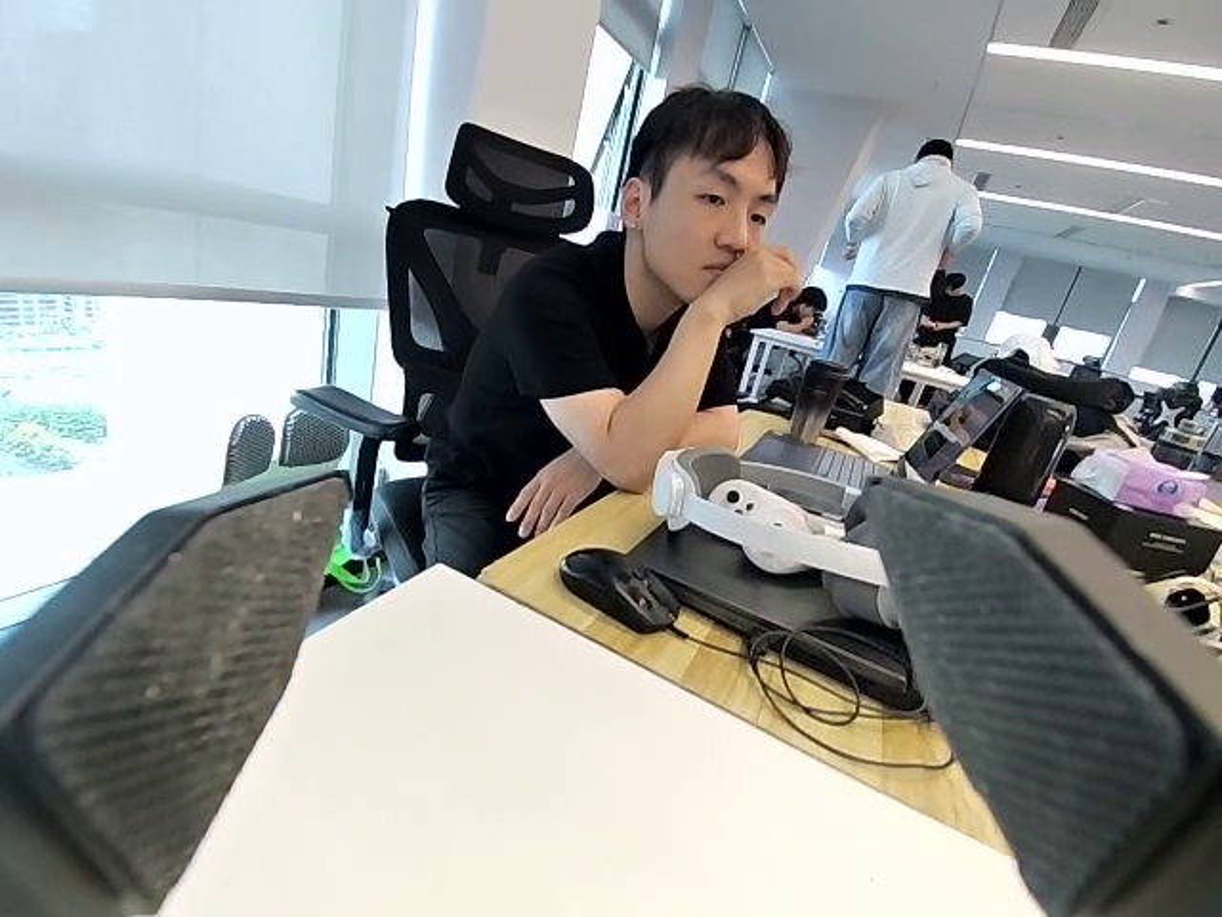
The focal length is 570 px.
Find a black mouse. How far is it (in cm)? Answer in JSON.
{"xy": [596, 574], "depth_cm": 47.2}
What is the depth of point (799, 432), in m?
1.228
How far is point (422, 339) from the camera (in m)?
1.128
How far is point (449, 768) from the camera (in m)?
0.296
